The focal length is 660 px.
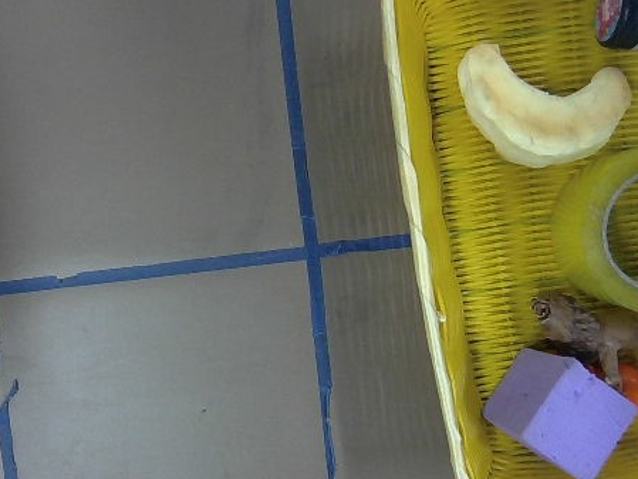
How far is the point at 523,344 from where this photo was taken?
0.484 meters

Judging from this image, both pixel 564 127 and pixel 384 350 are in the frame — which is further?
pixel 384 350

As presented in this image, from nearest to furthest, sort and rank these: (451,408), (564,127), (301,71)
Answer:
1. (451,408)
2. (564,127)
3. (301,71)

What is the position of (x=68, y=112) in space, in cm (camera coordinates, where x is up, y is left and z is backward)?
(9.1, 18.0, -46.8)

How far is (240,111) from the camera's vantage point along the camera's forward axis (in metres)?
0.475

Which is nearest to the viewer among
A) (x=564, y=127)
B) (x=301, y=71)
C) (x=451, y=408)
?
(x=451, y=408)

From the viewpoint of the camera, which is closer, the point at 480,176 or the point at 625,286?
the point at 625,286

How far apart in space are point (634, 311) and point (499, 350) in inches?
3.68

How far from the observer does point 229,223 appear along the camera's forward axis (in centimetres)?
47.7

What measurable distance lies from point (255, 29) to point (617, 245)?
0.303 meters

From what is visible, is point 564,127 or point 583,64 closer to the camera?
point 564,127

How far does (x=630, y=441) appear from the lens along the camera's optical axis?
0.490 m

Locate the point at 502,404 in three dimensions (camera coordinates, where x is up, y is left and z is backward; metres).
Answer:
(-0.113, -0.125, -0.456)

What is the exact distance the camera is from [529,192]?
48.9 cm

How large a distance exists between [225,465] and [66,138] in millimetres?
267

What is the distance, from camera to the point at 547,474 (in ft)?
1.512

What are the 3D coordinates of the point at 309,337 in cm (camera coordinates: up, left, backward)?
(-7.2, 0.7, -48.4)

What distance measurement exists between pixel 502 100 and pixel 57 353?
0.359 metres

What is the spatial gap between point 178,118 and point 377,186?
0.151 meters

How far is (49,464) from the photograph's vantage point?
47.5cm

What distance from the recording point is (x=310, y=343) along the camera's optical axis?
48.4 centimetres

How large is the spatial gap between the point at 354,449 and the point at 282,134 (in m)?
0.238

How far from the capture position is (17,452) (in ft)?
1.555
